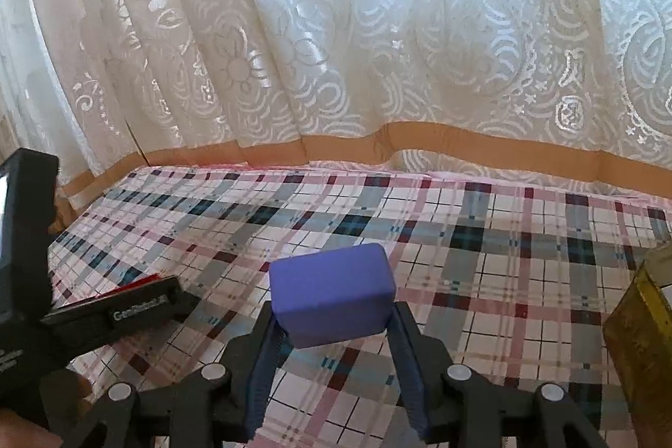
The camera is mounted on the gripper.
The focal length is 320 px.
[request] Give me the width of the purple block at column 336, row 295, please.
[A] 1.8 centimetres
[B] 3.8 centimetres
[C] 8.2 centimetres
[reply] B
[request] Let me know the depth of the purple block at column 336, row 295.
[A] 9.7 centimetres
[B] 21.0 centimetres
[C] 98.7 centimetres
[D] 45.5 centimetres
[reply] A
